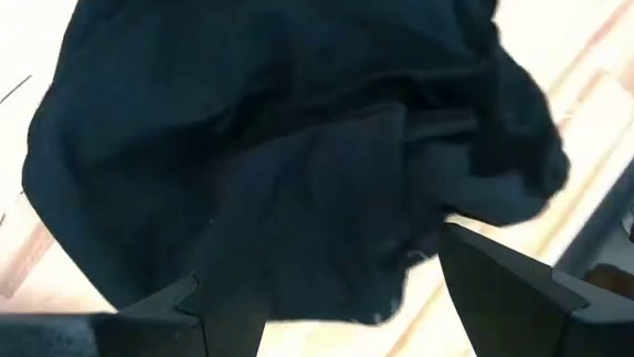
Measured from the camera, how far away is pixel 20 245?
0.175 m

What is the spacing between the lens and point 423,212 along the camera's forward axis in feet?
0.586

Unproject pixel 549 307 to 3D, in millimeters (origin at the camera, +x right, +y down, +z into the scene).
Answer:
(41, 23, 62)

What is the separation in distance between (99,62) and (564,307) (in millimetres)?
190

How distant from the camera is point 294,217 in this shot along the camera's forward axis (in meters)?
0.174

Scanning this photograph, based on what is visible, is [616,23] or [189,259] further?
[616,23]

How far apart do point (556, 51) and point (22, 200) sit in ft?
0.974

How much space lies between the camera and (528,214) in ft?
0.619

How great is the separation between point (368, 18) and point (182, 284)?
0.159m

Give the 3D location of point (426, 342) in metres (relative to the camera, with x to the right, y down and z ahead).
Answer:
(0.065, 0.096, 0.208)

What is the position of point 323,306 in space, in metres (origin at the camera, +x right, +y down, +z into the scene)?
(0.003, 0.065, 0.180)

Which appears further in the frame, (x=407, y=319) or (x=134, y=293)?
(x=407, y=319)

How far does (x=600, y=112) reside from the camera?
0.696ft

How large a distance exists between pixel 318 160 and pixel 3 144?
150mm

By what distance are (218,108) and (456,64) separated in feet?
0.402

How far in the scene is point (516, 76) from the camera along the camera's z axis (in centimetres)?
18.9

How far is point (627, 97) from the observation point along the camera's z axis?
0.702 ft

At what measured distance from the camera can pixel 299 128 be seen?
0.177 metres

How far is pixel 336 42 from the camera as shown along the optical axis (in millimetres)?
180

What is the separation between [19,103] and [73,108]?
3.5 cm
